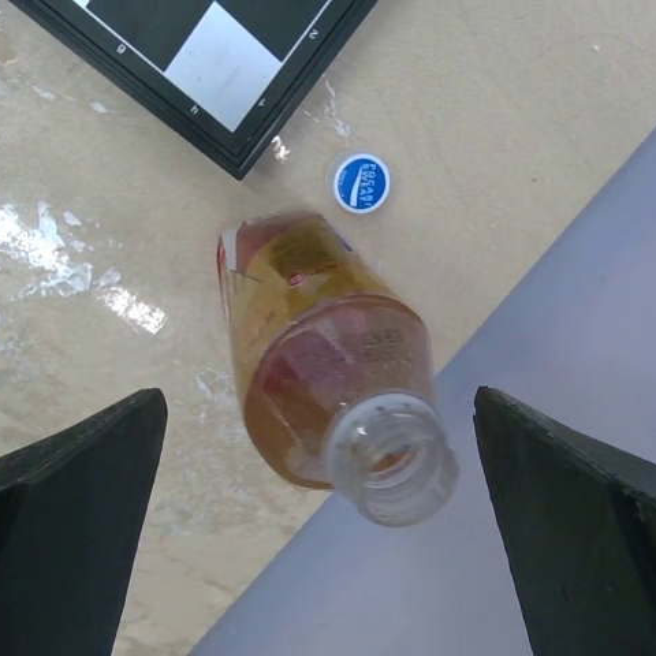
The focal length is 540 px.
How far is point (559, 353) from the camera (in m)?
0.304
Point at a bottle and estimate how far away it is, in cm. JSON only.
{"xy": [332, 356], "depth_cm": 14.8}
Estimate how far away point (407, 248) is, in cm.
29.8
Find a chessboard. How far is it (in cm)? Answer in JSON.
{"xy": [223, 69], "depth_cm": 22.4}
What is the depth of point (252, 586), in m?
0.381
